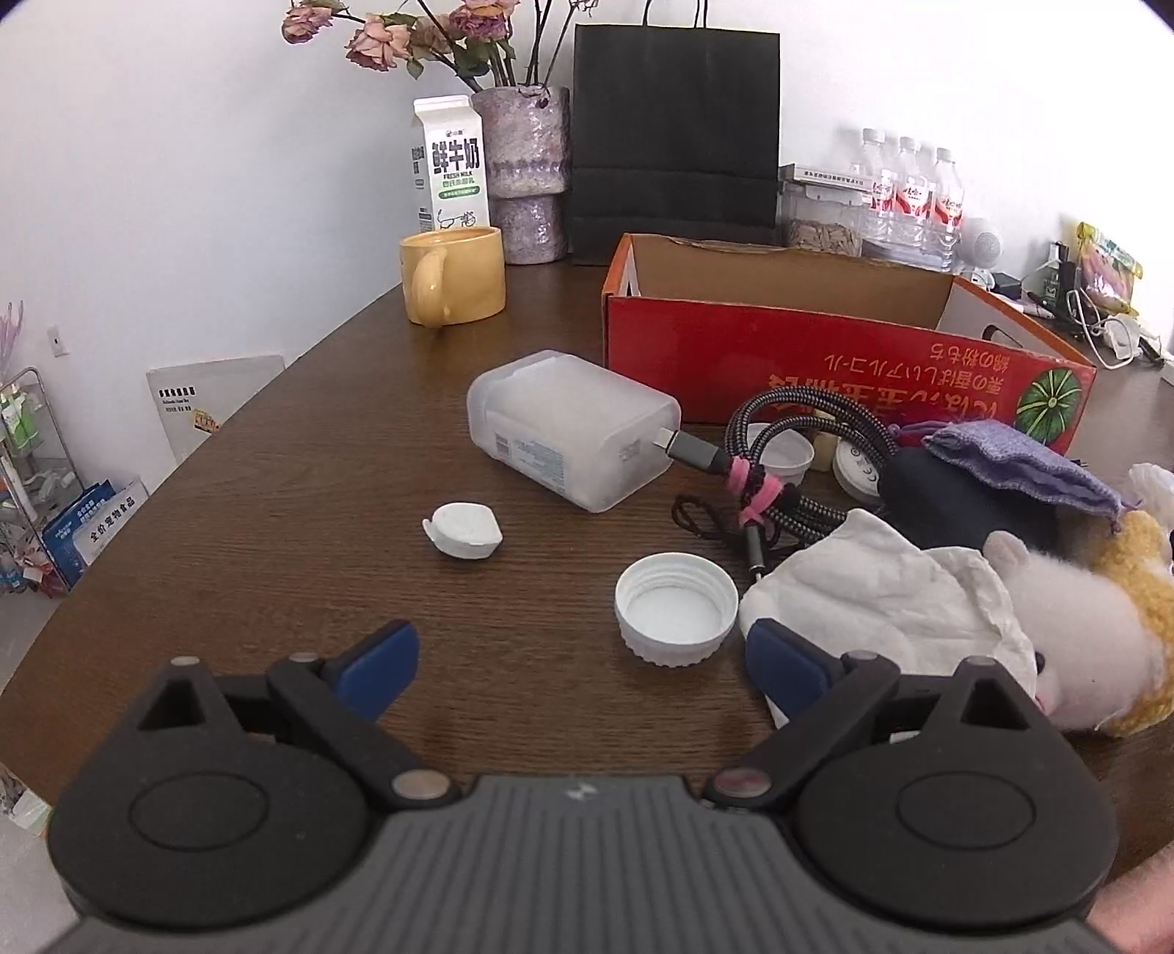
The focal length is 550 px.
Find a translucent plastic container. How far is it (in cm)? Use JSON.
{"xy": [569, 422], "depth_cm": 22.6}
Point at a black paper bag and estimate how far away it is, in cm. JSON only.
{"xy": [674, 114], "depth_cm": 53.7}
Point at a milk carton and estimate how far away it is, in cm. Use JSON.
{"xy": [446, 144], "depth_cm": 52.4}
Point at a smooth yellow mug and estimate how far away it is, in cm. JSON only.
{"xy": [454, 269], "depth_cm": 42.9}
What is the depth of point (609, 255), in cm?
64.4
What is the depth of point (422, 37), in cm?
47.3
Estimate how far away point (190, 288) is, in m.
0.806
